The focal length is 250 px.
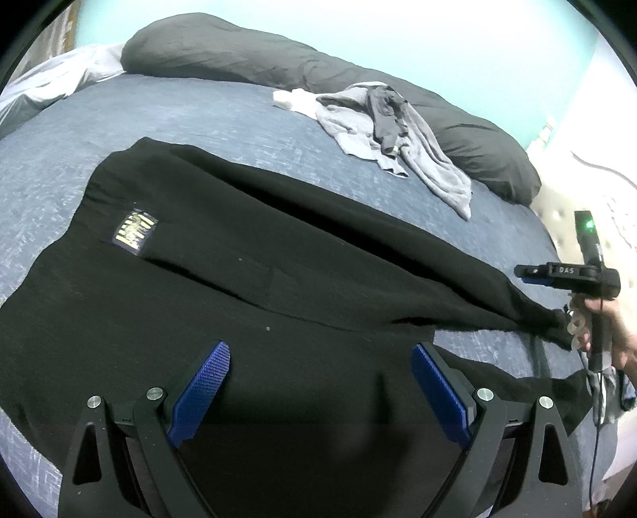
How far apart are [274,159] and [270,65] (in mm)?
496

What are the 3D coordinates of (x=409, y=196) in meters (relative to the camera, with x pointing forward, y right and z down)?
(0.414, 0.164, -0.135)

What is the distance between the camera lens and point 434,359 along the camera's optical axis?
95 mm

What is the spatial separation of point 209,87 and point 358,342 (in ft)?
2.309

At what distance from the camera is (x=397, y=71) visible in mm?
708

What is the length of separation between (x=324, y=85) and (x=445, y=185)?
17.83 inches

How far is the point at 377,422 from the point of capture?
0.120 metres

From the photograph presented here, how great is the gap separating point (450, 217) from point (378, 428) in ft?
1.442

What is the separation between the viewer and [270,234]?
17.0cm

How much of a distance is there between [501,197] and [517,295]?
793 mm

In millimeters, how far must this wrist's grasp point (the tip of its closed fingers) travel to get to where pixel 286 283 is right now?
44

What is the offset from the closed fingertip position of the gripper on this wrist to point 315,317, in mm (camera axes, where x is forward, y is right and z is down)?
(21, -3, -5)

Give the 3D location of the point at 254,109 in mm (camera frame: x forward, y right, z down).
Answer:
(442, -143, -353)

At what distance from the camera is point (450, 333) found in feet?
0.758

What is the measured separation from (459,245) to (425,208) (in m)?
0.090

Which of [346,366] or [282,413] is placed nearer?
[282,413]

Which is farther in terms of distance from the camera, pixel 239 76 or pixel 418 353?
pixel 239 76

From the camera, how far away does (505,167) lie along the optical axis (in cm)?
70.0

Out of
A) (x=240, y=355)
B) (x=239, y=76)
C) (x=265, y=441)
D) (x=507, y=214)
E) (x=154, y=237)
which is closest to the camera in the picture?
(x=265, y=441)

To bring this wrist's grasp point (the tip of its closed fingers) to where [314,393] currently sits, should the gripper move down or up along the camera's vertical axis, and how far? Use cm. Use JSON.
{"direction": "down", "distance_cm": 3.1}

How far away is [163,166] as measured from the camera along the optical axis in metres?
0.167

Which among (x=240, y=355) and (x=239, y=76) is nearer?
(x=240, y=355)

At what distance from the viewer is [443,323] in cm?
22.2

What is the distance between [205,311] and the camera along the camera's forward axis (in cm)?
13.3

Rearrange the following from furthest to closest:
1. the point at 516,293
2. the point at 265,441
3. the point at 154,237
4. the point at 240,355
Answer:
the point at 516,293 > the point at 154,237 > the point at 240,355 > the point at 265,441

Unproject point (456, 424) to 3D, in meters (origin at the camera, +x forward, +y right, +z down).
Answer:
(0.062, 0.047, 0.052)

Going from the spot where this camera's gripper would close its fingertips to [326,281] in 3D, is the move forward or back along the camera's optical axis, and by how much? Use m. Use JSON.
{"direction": "forward", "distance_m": 0.036}
